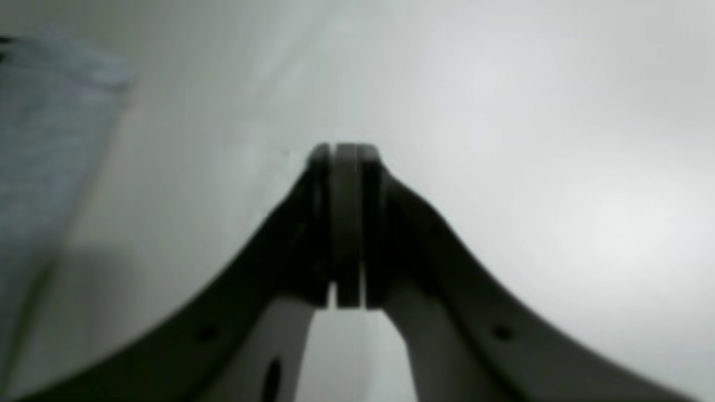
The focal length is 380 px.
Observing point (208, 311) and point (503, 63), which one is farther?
point (503, 63)

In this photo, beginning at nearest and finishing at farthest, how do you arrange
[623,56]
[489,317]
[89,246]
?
1. [489,317]
2. [89,246]
3. [623,56]

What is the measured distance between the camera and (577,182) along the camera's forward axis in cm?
23.8

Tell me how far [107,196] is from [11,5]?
0.455 ft

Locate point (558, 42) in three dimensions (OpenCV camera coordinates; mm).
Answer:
(138, -109, 263)

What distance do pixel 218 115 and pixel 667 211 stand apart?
0.283 m

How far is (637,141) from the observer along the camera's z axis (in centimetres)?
24.8

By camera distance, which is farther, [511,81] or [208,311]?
[511,81]

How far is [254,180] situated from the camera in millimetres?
221

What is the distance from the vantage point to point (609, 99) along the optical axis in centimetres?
25.4

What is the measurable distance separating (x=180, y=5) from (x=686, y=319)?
36.2 centimetres

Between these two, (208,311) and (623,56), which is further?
(623,56)

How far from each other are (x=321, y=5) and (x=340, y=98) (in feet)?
0.226

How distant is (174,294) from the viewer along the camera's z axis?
0.203 meters

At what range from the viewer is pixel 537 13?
10.52 inches

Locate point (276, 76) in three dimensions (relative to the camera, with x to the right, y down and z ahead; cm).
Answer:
(-5.0, -7.7, 23.7)

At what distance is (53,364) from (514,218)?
26.0 centimetres

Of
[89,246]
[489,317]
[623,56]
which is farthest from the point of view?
[623,56]

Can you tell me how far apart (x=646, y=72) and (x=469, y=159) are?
0.148 meters

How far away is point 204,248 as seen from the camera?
0.688ft

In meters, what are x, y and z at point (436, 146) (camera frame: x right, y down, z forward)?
(0.049, -0.034, 0.237)

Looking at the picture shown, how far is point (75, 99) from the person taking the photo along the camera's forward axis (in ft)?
0.709

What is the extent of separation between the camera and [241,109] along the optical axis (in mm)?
230
